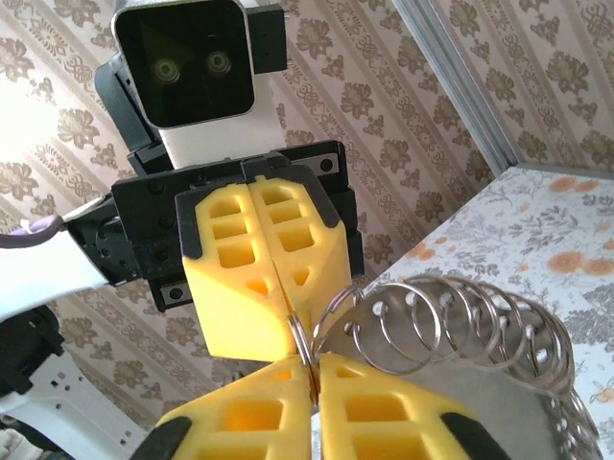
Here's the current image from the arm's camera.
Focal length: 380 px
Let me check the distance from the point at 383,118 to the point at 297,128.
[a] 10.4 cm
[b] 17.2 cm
[b]
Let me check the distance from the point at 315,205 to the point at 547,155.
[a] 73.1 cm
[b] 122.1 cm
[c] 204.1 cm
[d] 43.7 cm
[a]
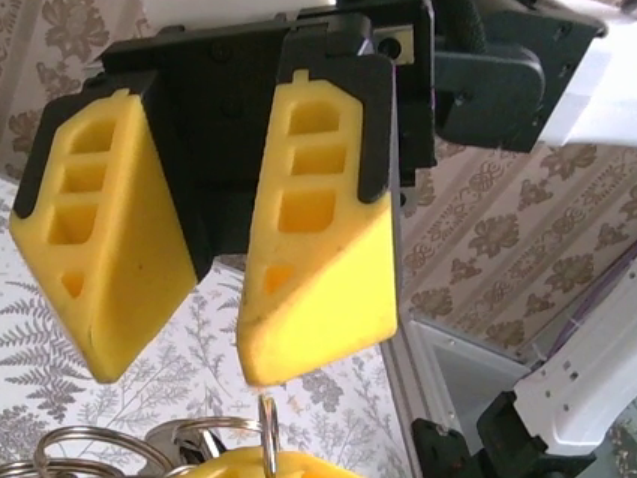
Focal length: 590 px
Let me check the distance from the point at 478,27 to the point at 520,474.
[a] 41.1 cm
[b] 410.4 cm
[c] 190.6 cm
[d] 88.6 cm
[a]
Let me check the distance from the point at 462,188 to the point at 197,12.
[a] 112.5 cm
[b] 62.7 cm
[b]
